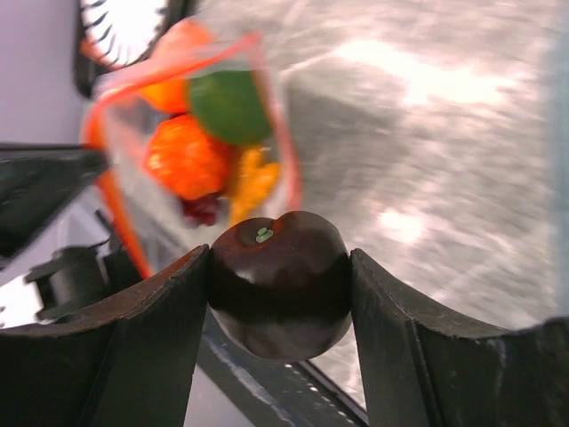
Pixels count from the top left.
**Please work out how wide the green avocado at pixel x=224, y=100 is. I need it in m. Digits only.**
0.053

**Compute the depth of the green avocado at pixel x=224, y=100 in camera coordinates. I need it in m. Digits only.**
0.262

